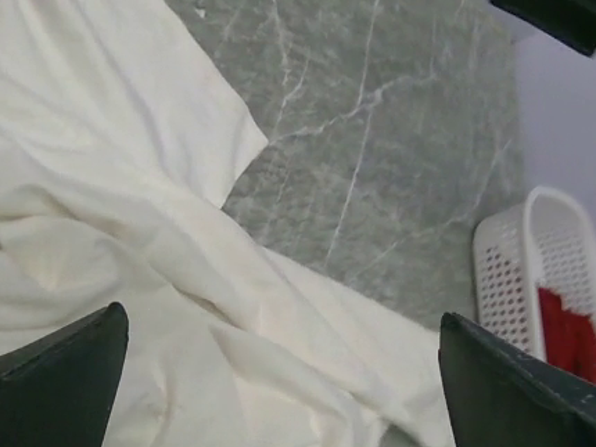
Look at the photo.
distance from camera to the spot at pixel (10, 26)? 13.8 inches.
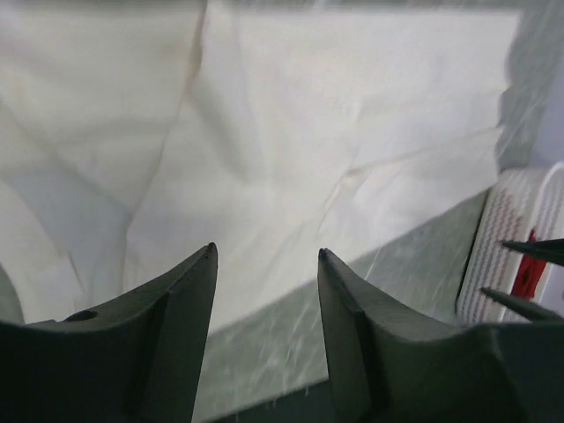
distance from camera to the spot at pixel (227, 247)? 12.1 inches.
